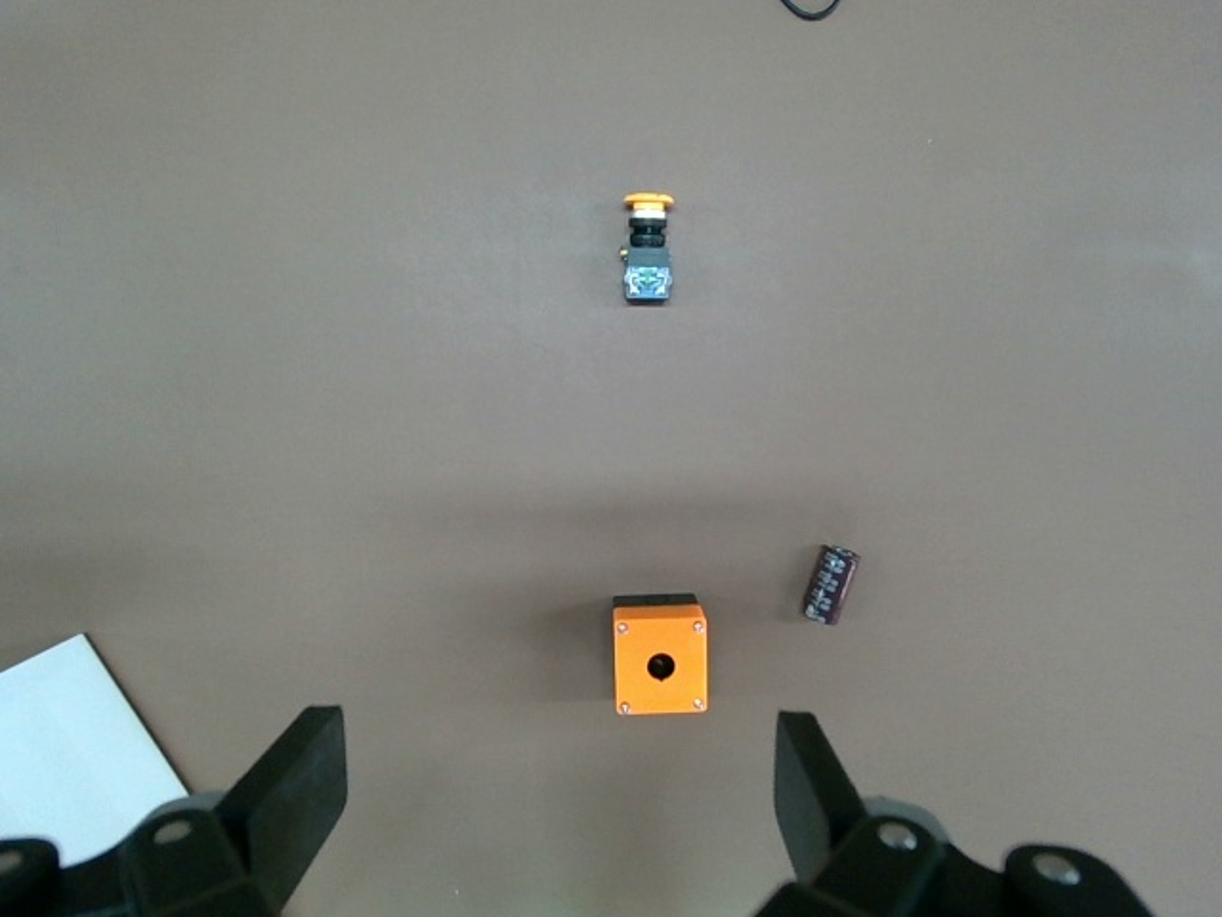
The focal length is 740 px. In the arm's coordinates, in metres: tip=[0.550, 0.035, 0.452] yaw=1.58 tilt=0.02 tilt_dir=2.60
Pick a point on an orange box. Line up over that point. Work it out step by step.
Orange box: pixel (659, 631)
Going straight down, the gripper lands at: (593, 476)
Offset right in the image: about 0.051 m
Offset up in the image: about -0.116 m
Image right, in the arm's axes = (cos(yaw), sin(yaw)) = (cos(1.58), sin(1.58)) = (-0.009, 1.000)
Image up, in the arm's axes = (-sin(yaw), cos(yaw)) = (-1.000, -0.009)
Move = offset right * image right + offset up * image up = 0.051 * (-0.009, 1.000) + (-0.116) * (-1.000, -0.009) = (0.116, 0.052) m
New position = tip + move = (0.550, 0.035) + (0.116, 0.052) = (0.666, 0.087) m
Length of the move = sqrt(0.116^2 + 0.052^2) = 0.127 m
Lined up before moving (within 0.02 m)? 0.127 >= 0.02, so no
